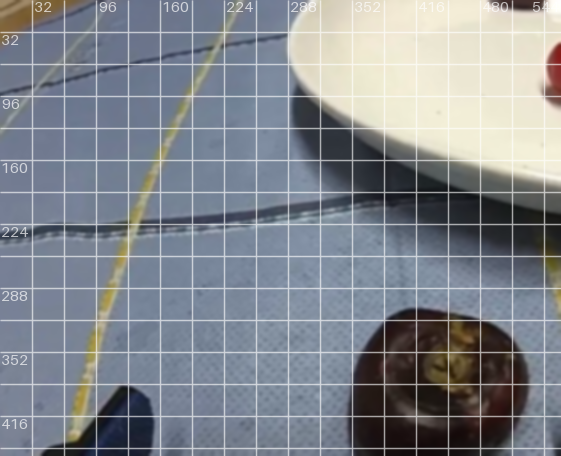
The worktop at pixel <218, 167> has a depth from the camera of 22.7 cm.
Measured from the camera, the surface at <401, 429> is 10.5 cm away.
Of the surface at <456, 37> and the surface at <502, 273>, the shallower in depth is the surface at <502, 273>.
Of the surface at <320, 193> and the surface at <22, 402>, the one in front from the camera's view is the surface at <22, 402>.
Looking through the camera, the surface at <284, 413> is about 13.9 cm away.
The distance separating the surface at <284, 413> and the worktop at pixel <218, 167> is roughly 12.2 cm.
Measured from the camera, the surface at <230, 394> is 14.7 cm away.
